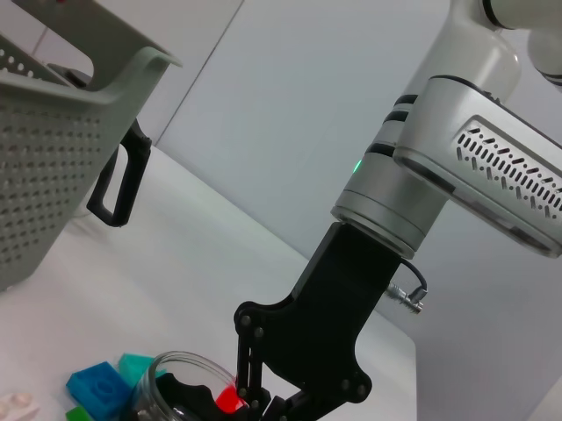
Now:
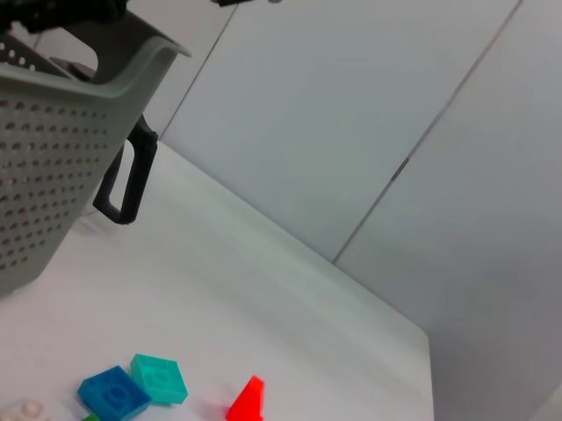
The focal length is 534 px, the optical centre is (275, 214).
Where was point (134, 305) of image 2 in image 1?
[124, 305]
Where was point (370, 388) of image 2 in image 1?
hidden
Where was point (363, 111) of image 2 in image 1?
[355, 121]
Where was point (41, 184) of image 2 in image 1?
[36, 185]
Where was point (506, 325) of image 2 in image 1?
[491, 333]
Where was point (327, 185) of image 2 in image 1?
[319, 193]
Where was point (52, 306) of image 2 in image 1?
[44, 303]
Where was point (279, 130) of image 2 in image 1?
[272, 138]
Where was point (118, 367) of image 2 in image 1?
[105, 362]
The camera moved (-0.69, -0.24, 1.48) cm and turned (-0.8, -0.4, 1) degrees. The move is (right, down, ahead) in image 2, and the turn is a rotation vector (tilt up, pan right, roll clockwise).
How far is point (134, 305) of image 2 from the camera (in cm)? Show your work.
Same point in image 1: (124, 305)
Lens distortion: small
Without the rotation = (124, 305) rotated by (0.8, 0.4, -1) degrees = (130, 300)
Disparity in y = 300 - 305 = -5 px, too small to triangulate
Estimated depth: about 42.7 cm
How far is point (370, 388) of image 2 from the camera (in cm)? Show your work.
Same point in image 1: hidden, so can't triangulate
Estimated depth: about 55.3 cm
